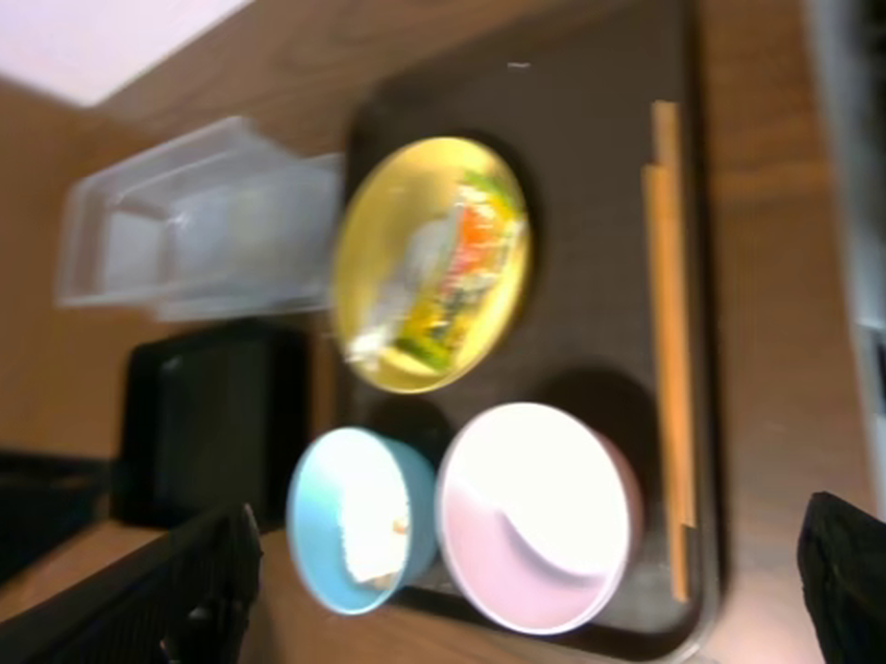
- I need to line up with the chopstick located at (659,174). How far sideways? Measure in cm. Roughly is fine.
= 8 right
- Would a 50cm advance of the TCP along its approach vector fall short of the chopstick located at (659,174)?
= no
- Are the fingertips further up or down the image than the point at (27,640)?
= up
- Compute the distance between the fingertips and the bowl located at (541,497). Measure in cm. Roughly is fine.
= 27
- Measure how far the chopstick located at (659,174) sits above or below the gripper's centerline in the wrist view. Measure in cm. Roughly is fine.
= 1 up
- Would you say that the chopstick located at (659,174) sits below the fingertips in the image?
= no
